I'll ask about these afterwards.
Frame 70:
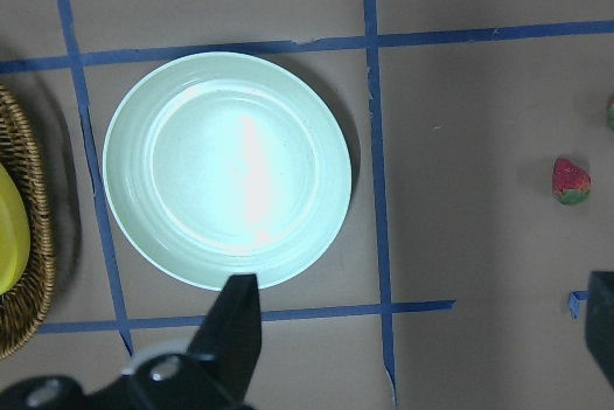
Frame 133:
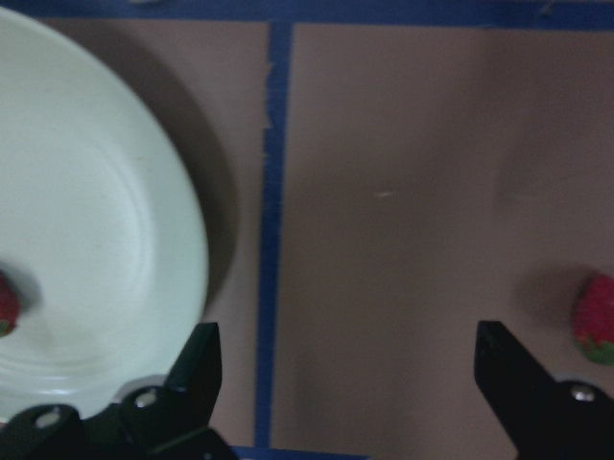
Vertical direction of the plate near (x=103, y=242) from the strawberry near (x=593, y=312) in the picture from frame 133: up
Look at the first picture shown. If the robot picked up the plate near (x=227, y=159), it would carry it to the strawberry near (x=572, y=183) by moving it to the right in the frame.
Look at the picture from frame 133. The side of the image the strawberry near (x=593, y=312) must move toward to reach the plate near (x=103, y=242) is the left.
